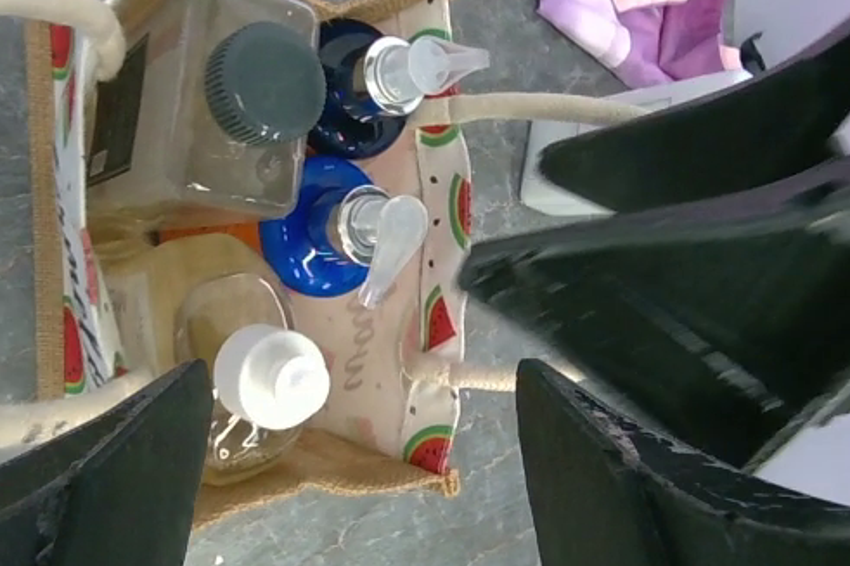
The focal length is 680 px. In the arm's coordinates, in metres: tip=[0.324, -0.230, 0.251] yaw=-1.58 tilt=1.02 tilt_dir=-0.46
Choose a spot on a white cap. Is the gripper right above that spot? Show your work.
White cap: pixel (269, 367)
Spot straight below the gripper: (242, 353)
Error right in the image ≈ 0.007 m
Error up in the image ≈ -0.004 m
Image right, in the arm's axes = (cos(yaw), sin(yaw)) = (cos(-1.58), sin(-1.58)) = (-0.009, -1.000)
Image up, in the arm's axes = (-sin(yaw), cos(yaw)) = (1.000, -0.009)
Move = error right · image right + error up · image up = 0.007 · (-0.009, -1.000) + (-0.004) · (1.000, -0.009) = (-0.004, -0.007) m
New position = tip + move = (0.324, -0.230) + (-0.004, -0.007) = (0.320, -0.237) m
Length of the move = √((-0.004)² + (-0.007)²) = 0.008 m
Lined up (within 0.02 m)? 0.008 < 0.02, so yes
